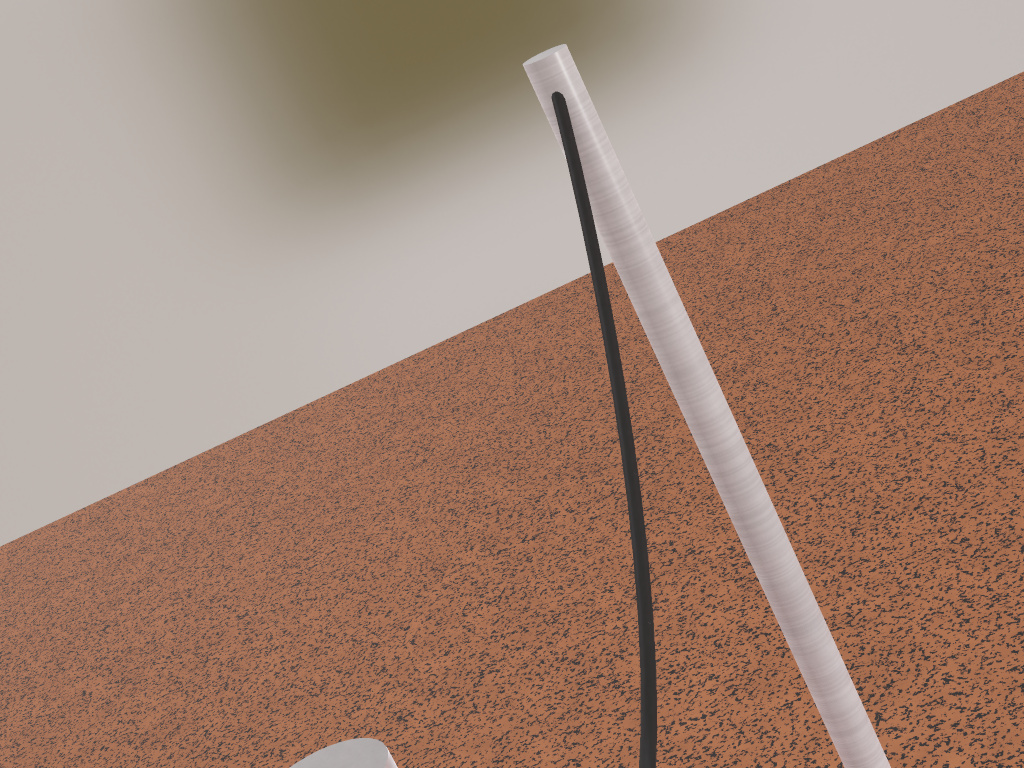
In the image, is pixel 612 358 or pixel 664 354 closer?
pixel 612 358

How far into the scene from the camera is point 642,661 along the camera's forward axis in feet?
1.740

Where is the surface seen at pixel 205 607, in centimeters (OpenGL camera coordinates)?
(-65.0, -47.4, -384.6)

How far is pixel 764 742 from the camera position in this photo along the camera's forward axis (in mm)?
2382

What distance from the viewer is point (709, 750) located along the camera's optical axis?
2424 mm

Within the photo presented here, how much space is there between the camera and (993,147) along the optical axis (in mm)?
4353

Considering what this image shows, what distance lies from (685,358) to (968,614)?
1.880 m

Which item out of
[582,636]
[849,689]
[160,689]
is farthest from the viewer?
[160,689]

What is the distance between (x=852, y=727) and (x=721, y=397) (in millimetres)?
149

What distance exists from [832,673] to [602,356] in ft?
11.490

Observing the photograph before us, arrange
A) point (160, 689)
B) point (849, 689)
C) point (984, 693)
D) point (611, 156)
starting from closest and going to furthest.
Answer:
1. point (611, 156)
2. point (849, 689)
3. point (984, 693)
4. point (160, 689)

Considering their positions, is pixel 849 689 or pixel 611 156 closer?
pixel 611 156

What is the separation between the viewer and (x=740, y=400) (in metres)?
3.561

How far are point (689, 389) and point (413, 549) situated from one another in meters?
2.958

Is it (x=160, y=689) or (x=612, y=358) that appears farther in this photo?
(x=160, y=689)

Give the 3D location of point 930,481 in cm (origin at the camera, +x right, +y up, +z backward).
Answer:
(66.1, -15.4, -286.5)

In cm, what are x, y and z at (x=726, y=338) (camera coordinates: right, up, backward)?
(46.6, 9.9, -394.0)

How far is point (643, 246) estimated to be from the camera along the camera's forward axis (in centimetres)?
66.7

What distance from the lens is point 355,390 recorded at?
193.60 inches

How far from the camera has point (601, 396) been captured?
3.957 meters

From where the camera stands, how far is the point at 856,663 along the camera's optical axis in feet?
8.073

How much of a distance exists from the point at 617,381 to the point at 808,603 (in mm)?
166

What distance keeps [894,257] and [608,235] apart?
11.063 feet
